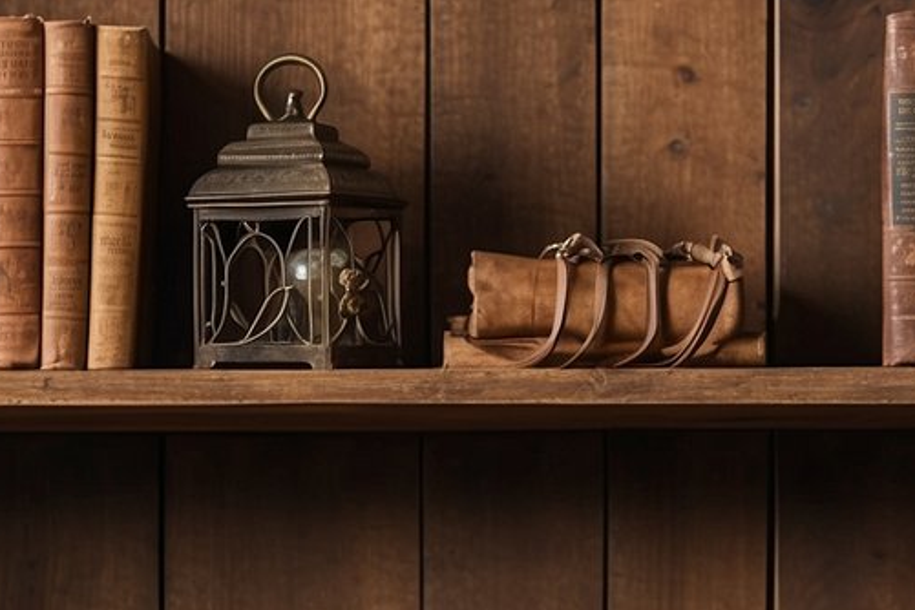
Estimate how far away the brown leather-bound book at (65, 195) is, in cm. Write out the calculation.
Edges: (69, 19), (67, 370)
Actual span ≈ 26.8 cm
Span in the image = √((69 − 67)² + (370 − 19)²) = 351 px
Focal length ≈ 2210 px
Depth = focal length × actual span ÷ span in the image = 2210 × 26.8 ÷ 351 = 168.7 cm
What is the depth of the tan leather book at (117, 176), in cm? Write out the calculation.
Edges: (126, 25), (117, 370)
Actual span ≈ 26.6 cm
Span in the image = √((126 − 117)² + (370 − 25)²) = 345 px
Depth = focal length × actual span ÷ span in the image = 2210 × 26.6 ÷ 345 = 170.4 cm
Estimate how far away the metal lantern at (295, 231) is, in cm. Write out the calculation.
Edges: (291, 52), (289, 368)
Actual span ≈ 24.5 cm
Span in the image = √((291 − 289)² + (368 − 52)²) = 316 px
Depth = focal length × actual span ÷ span in the image = 2210 × 24.5 ÷ 316 = 171.3 cm
